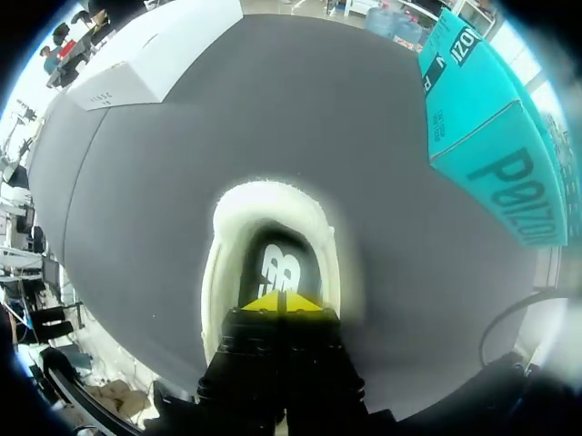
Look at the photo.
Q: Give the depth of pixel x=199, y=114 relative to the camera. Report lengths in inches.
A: Approximately 7.8 inches.
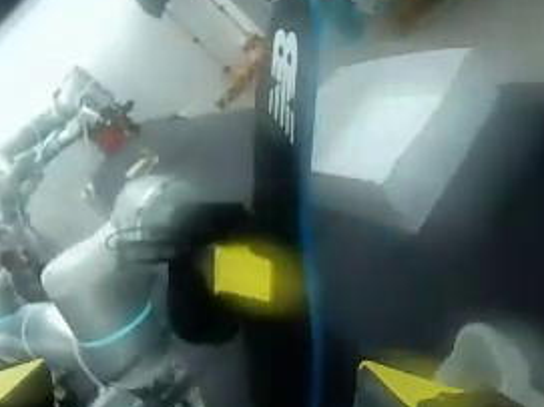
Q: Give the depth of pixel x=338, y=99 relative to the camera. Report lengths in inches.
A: Approximately 30.5 inches.
